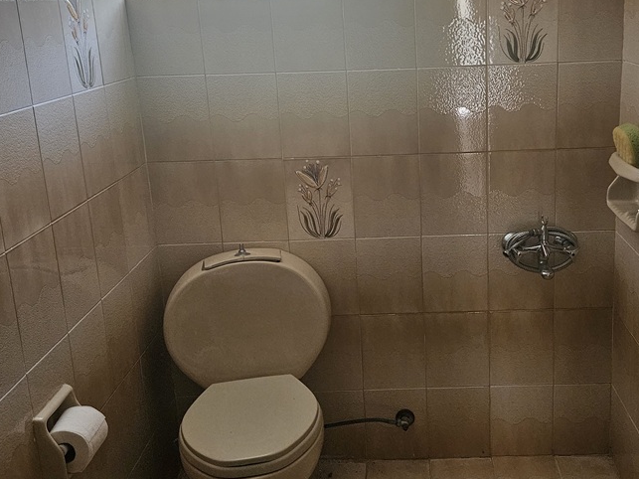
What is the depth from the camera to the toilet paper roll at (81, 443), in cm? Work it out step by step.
Edge pixels: (104, 416), (67, 472)
True size across the line of sight ≈ 14.2 cm
Size in pixels = √((104 − 67)² + (472 − 416)²) = 67 px
Focal length ≈ 790 px
Distance from the camera = focal length × true size ÷ size in pixels = 790 × 14.2 ÷ 67 = 167.4 cm
